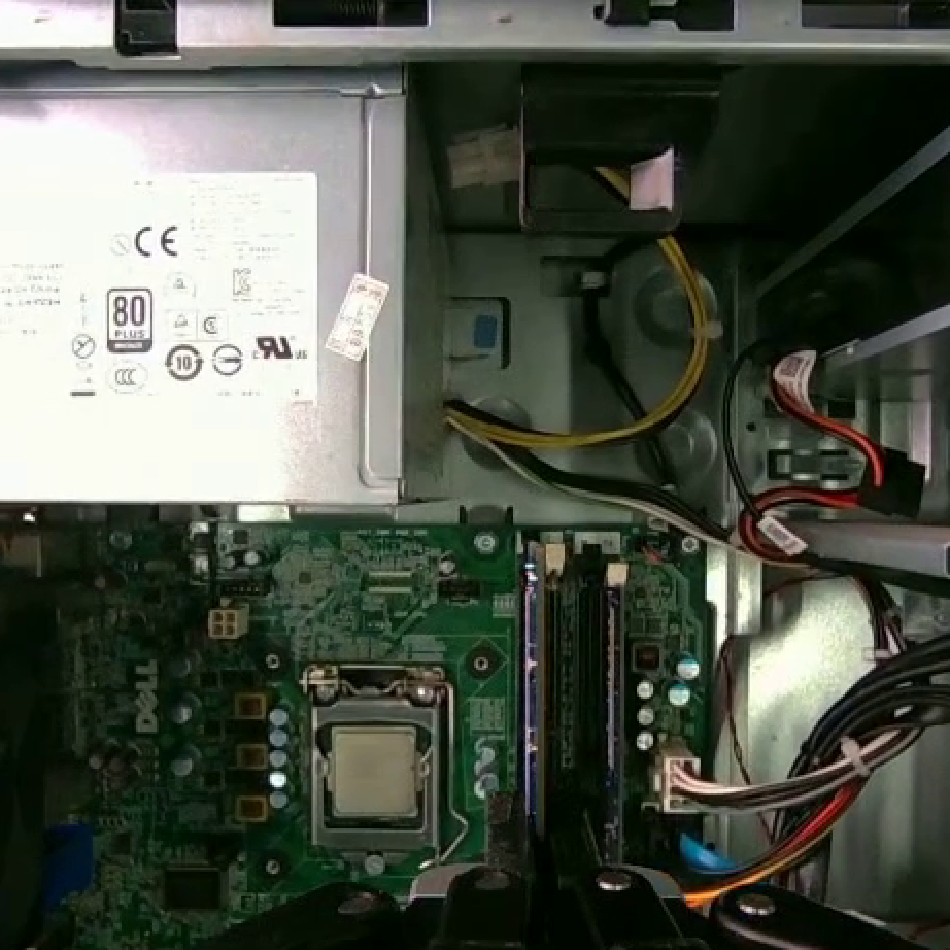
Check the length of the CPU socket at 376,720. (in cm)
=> 6.4 cm
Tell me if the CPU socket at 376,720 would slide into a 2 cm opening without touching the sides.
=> no
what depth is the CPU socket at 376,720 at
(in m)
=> 0.288 m
